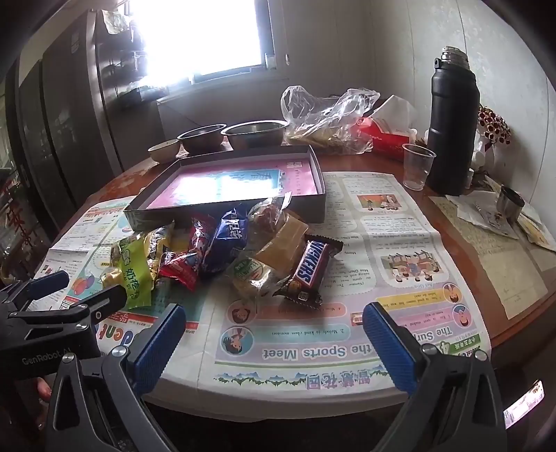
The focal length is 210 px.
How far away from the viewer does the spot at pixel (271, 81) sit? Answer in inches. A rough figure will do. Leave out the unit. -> 44
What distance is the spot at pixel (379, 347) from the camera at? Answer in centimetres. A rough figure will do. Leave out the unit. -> 9
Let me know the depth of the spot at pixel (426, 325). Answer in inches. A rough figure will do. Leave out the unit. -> 6
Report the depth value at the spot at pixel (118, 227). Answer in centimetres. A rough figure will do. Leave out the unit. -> 31
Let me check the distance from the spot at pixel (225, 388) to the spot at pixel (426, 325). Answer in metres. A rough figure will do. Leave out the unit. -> 0.18
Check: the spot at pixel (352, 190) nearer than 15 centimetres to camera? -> no
